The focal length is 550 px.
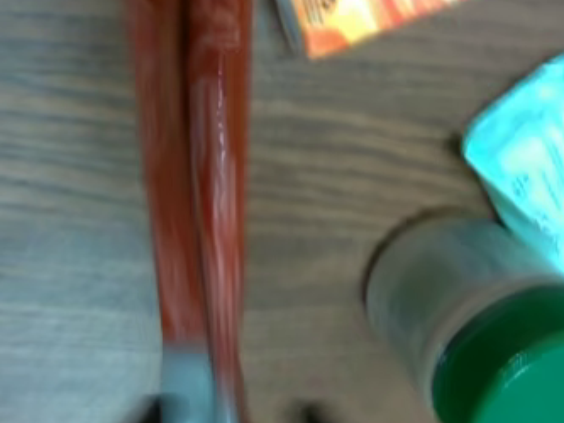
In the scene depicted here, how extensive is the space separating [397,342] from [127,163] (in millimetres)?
121

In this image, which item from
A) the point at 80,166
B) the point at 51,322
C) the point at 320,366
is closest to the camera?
the point at 80,166

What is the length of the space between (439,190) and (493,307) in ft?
0.213

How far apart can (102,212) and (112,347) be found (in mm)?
61

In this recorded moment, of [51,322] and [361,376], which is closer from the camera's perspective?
[51,322]

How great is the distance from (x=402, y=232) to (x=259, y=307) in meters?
0.066

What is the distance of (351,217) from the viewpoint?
0.223m

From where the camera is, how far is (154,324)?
219mm

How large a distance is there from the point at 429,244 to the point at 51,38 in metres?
0.152

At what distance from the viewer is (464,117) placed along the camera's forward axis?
0.218 m

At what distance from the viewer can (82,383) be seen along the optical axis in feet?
0.730

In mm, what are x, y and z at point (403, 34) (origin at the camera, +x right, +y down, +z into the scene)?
(43, -62, 198)

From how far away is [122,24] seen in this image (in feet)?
0.563

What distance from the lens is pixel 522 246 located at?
0.211m

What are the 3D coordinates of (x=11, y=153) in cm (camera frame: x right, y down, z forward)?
(-9.1, -2.0, 17.8)

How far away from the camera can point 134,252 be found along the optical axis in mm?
205

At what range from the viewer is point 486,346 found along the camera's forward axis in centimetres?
17.0

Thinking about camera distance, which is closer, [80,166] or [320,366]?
[80,166]

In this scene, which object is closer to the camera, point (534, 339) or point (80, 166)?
point (534, 339)

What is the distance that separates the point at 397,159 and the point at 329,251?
0.045 meters

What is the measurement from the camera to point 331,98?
20.0 centimetres

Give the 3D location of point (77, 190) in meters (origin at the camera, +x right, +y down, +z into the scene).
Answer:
(-0.072, -0.008, 0.189)

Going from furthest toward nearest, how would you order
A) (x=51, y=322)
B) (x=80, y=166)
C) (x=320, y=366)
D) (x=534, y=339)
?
(x=320, y=366), (x=51, y=322), (x=80, y=166), (x=534, y=339)
